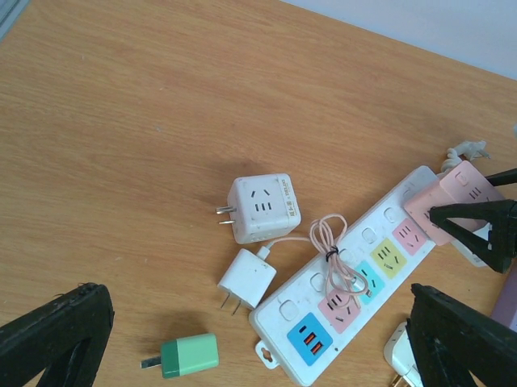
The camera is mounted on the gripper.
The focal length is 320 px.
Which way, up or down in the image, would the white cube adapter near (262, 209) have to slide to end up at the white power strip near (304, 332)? Down
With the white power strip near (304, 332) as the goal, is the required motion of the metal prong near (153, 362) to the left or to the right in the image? Right
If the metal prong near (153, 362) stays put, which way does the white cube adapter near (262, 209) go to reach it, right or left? Left
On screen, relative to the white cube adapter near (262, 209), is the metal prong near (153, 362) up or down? Down
